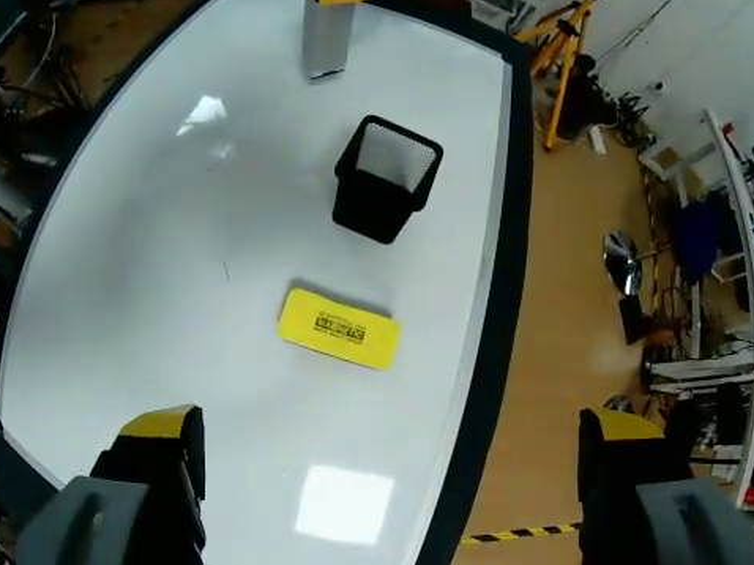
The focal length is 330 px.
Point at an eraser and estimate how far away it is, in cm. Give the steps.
Location: (338, 327)
Edges: (281, 310), (397, 347)
Size in pixels = √((397 − 281)² + (347 − 310)²) = 122 px
Actual size ≈ 11.1 cm
Distance from the camera = focal length × actual size ÷ size in pixels = 330 × 11.1 ÷ 122 = 30.0 cm
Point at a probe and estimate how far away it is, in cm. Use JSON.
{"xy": [328, 24], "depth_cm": 26.6}
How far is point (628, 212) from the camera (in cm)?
164.0
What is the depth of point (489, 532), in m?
0.996
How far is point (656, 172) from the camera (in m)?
1.832
